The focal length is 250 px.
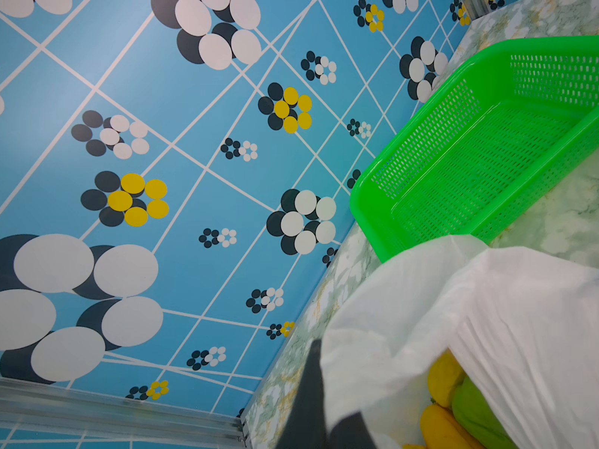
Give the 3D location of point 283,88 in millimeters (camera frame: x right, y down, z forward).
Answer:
(-31, -266, 512)

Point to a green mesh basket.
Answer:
[531,43]

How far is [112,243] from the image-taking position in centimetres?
46.9

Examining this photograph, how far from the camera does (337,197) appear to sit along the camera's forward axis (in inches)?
24.24

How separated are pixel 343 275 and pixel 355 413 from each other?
500 mm

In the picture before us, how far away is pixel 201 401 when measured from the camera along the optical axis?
23.53 inches

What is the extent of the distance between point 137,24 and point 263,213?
1.182 ft

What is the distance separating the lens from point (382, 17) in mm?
552

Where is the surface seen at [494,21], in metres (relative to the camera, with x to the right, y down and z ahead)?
(0.483, -0.471, 0.551)

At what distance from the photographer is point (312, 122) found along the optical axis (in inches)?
21.70

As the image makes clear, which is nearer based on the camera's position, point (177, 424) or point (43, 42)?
point (43, 42)

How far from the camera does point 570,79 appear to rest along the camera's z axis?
11.98 inches

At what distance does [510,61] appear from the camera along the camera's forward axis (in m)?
0.371

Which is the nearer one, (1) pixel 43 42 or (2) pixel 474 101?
(1) pixel 43 42

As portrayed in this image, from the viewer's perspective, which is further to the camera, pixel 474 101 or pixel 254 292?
pixel 254 292

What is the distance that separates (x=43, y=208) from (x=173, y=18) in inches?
13.66

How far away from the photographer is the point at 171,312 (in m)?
0.532

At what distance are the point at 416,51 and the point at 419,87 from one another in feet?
0.276
